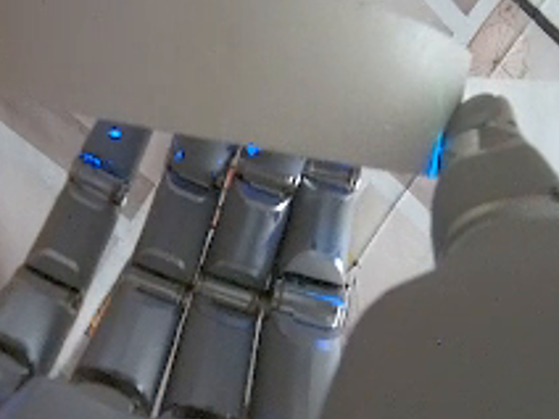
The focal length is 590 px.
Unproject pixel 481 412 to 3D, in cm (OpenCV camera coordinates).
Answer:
(1.7, 1.6, 5.0)

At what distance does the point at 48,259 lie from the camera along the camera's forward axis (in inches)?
4.58

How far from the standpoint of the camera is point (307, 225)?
0.436ft

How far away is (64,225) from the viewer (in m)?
0.120

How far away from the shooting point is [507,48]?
0.624 meters

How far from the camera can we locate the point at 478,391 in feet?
0.170

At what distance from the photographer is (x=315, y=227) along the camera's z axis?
0.435 ft

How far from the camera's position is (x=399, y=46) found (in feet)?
0.336

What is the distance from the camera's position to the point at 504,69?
2.054 ft

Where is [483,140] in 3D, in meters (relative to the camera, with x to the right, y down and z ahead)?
(0.035, -0.010, 0.108)

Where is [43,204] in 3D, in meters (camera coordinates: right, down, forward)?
(-0.222, -0.003, 0.532)

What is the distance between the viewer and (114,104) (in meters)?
0.105
